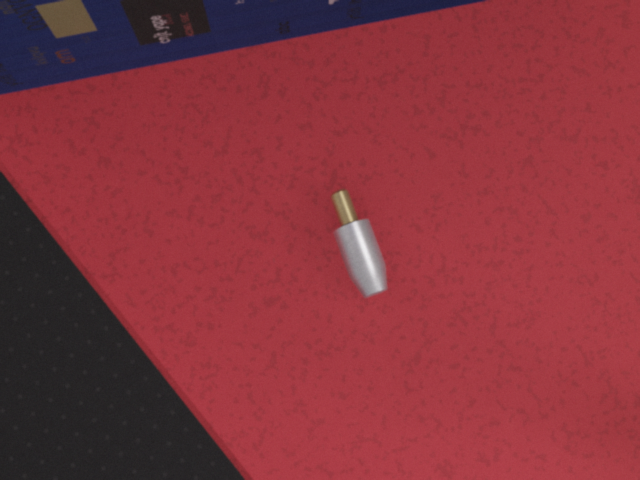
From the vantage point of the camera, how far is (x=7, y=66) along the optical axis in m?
0.342

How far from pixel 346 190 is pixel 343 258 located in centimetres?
2.0

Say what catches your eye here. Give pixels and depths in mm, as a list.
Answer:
- plug (358,247): 347 mm

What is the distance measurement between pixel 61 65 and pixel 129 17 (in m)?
0.036

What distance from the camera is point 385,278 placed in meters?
0.349

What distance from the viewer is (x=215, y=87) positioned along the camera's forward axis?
1.200 ft

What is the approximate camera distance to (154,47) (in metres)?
0.351

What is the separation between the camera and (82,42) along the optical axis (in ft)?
1.099

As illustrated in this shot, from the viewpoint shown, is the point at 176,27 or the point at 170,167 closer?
the point at 176,27

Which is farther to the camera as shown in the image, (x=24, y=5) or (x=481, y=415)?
(x=481, y=415)

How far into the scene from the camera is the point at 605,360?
353mm

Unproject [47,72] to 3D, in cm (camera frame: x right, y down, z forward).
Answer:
(-7.9, -4.9, 35.3)

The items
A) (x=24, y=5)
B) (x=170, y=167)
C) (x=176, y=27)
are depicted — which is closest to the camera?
(x=24, y=5)

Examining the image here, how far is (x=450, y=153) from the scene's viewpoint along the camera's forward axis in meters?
0.362

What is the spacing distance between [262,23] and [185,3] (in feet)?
0.109

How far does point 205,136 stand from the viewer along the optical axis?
36.3 cm

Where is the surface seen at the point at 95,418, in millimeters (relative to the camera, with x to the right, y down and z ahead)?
(-188, 150, 1017)

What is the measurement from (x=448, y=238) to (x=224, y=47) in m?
0.088
